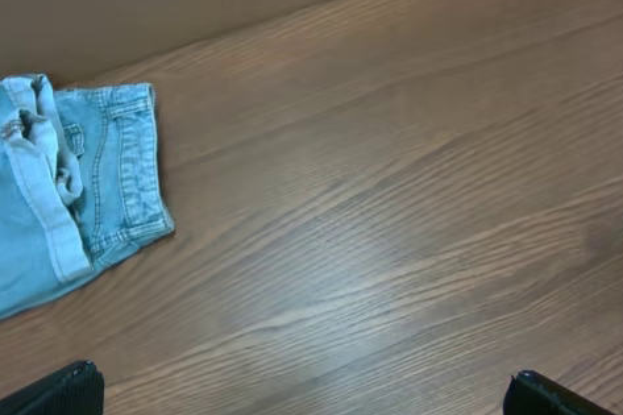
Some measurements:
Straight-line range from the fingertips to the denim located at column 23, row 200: 435 mm.
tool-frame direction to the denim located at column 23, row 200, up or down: Down.
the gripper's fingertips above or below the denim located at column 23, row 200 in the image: Below.
